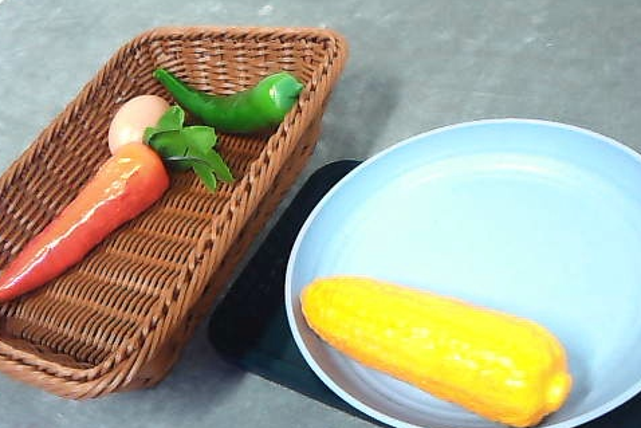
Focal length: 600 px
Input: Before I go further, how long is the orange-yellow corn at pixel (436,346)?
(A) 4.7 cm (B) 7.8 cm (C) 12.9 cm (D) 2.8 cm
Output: C
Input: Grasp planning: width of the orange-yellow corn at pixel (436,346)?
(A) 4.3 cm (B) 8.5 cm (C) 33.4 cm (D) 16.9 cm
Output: A
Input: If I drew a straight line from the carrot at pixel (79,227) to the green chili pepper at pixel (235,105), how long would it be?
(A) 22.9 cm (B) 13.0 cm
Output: B
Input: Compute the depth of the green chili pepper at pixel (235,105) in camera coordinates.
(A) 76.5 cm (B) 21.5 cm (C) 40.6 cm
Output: C
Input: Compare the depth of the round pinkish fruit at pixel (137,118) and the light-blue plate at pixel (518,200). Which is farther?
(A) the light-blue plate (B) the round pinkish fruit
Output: B
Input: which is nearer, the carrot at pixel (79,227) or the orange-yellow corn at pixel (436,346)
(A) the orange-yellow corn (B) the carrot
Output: A
